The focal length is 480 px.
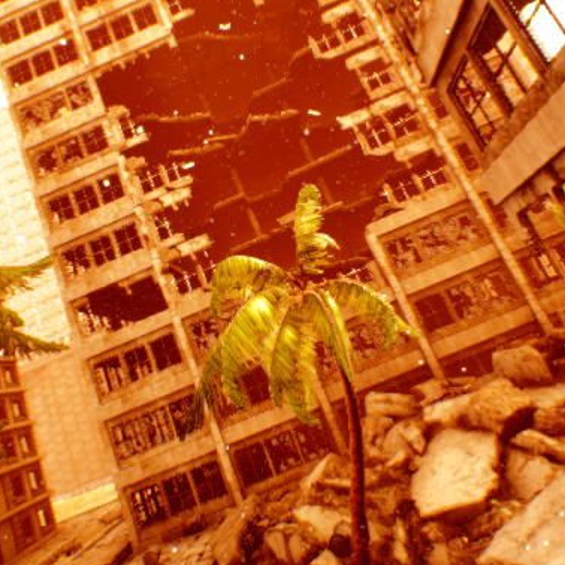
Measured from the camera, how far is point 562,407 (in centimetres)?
1539

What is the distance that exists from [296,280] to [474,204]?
549 inches

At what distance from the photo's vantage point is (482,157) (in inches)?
393

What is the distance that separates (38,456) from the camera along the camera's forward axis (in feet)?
138

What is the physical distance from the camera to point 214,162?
29450 mm

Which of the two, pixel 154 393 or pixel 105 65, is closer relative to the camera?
pixel 154 393

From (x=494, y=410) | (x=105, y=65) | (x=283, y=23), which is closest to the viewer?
(x=494, y=410)

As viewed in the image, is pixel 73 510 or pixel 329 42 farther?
pixel 73 510

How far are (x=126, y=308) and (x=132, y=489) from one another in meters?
11.7

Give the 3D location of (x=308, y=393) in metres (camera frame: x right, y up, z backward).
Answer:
(0.64, -2.84, -12.90)

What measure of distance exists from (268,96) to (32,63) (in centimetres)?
1430

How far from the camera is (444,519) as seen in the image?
1348 centimetres

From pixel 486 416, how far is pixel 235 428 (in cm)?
1091

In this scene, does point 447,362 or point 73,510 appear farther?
point 73,510

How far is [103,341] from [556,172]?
67.4ft

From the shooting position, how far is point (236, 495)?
21523 millimetres

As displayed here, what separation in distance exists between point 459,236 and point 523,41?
3157cm

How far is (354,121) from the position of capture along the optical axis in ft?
77.6

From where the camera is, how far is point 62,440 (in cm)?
6775

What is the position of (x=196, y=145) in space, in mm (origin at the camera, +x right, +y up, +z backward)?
(-6084, 9705, -32528)

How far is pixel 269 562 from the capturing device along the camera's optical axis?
14248mm

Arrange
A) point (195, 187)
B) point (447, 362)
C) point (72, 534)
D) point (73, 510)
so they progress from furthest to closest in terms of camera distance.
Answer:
1. point (73, 510)
2. point (72, 534)
3. point (195, 187)
4. point (447, 362)

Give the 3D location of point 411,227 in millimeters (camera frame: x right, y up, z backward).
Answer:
(5996, 2664, -22691)
